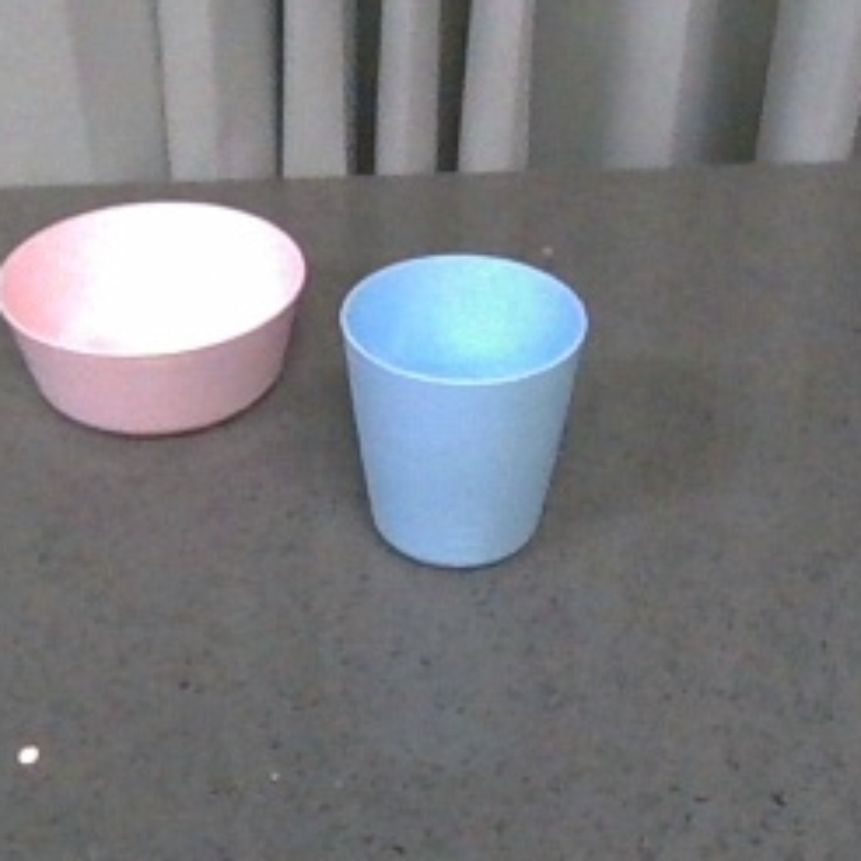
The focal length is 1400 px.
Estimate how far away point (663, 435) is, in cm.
51.7
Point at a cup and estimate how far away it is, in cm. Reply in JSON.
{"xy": [463, 348], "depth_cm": 47.0}
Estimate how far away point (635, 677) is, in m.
0.413
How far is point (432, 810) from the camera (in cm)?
37.3
